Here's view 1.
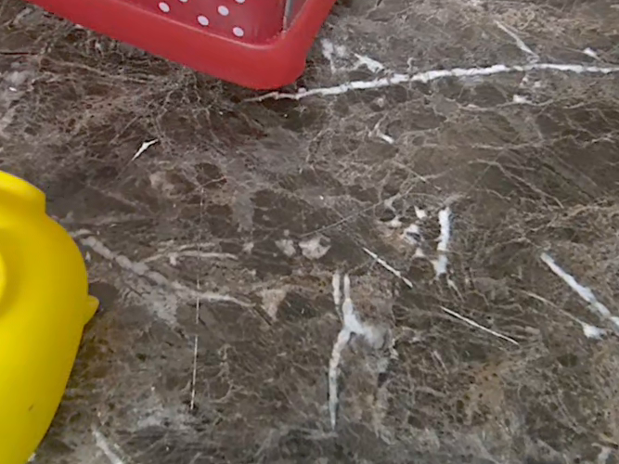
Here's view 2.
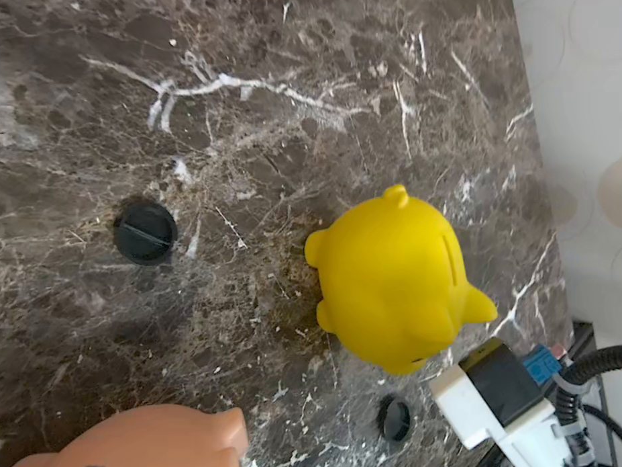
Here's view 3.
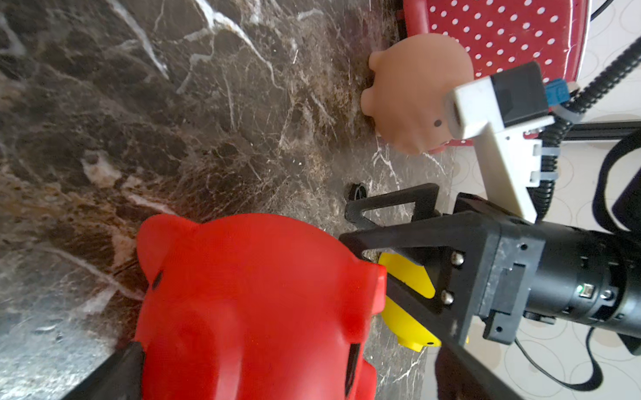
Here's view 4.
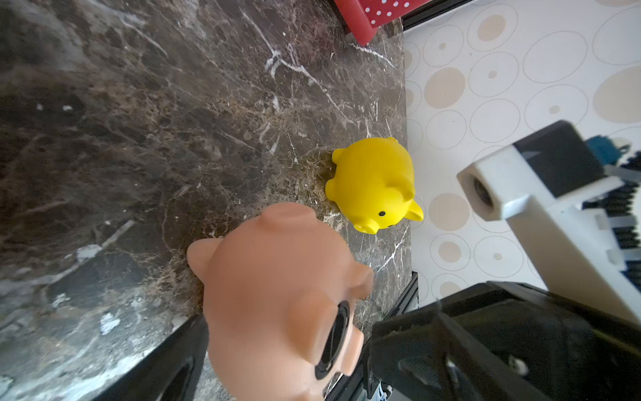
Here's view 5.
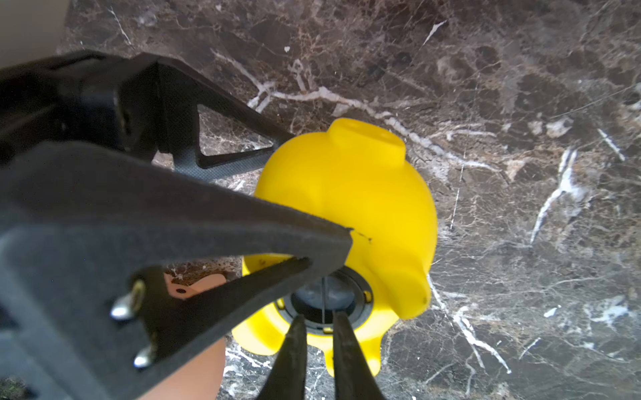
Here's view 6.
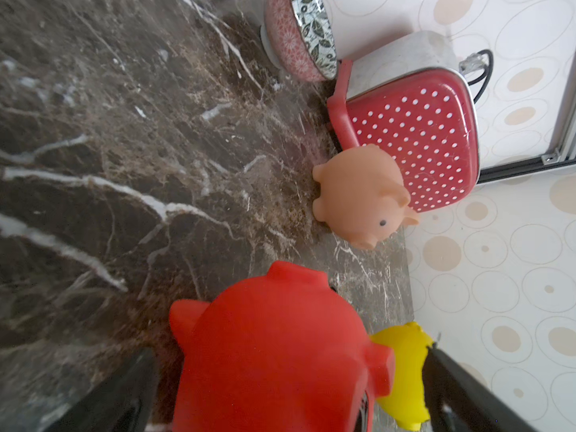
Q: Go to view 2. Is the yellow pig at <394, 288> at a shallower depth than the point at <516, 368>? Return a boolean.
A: false
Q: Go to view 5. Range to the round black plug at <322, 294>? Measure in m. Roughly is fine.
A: 0.10 metres
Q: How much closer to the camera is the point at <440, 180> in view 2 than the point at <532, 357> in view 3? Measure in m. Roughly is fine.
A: 0.26 metres
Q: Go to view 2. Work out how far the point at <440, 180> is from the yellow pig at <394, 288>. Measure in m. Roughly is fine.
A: 0.21 metres
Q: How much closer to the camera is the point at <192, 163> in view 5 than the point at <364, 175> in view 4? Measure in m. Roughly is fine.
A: 0.13 metres
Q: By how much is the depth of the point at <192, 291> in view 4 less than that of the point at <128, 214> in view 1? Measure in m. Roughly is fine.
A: 0.17 metres
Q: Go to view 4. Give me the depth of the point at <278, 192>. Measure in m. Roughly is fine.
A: 0.23 metres
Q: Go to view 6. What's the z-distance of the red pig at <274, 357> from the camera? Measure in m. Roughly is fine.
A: 0.11 metres
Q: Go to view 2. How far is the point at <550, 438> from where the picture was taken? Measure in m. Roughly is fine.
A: 0.21 metres
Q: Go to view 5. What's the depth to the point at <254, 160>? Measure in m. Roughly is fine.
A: 0.15 metres
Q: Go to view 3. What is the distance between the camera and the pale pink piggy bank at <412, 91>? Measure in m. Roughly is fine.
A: 0.30 metres
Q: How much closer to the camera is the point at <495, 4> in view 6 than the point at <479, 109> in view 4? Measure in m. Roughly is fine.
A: 0.17 metres
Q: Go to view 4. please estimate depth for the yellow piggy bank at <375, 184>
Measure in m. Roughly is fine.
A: 0.25 metres
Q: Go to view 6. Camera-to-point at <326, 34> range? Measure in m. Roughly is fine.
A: 0.34 metres
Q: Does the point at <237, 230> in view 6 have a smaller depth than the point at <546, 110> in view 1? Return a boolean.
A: true
